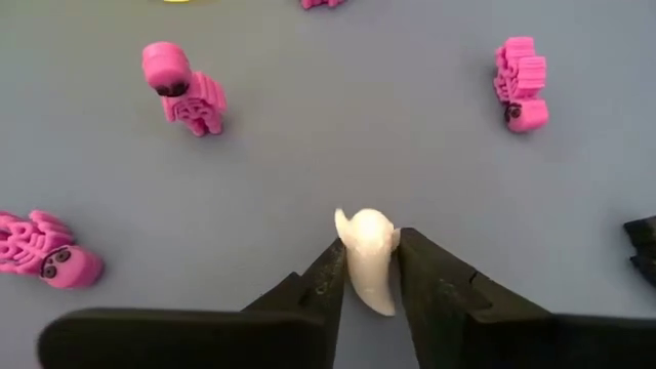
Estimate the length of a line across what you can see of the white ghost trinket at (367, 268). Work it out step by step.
Physical size ~ 3.0 cm
Endpoints: (367, 208), (367, 305)
Size in pixels = 305 - 208 = 97 px
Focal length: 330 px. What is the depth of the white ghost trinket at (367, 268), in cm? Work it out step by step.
Distance = focal length * physical size / size in pixels = 330 * 3.0 / 97 = 10.2 cm
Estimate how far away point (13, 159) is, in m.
0.110
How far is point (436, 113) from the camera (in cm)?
12.9
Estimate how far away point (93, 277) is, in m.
0.100
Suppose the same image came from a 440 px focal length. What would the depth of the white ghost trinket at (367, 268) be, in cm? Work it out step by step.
Distance = focal length * physical size / size in pixels = 440 * 3.0 / 97 = 13.6 cm
